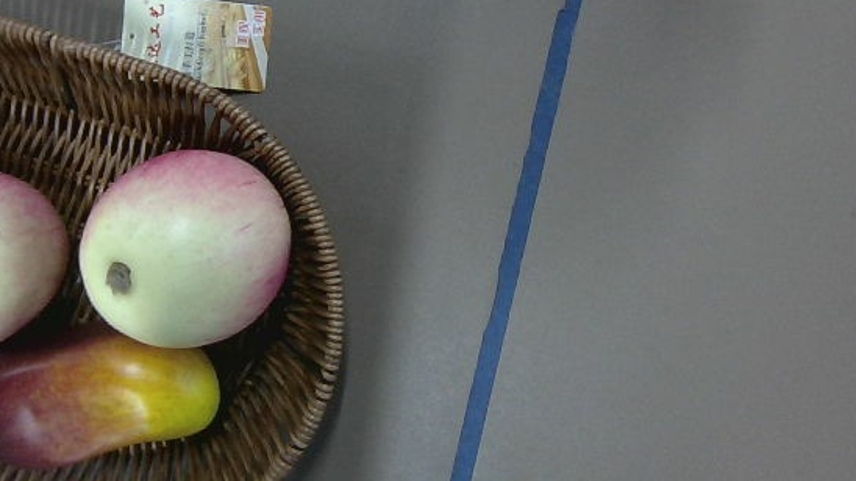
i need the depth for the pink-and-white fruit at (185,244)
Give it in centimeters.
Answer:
27.3
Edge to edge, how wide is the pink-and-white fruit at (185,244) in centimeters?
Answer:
8.2
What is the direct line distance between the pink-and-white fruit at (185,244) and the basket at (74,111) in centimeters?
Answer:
12.9
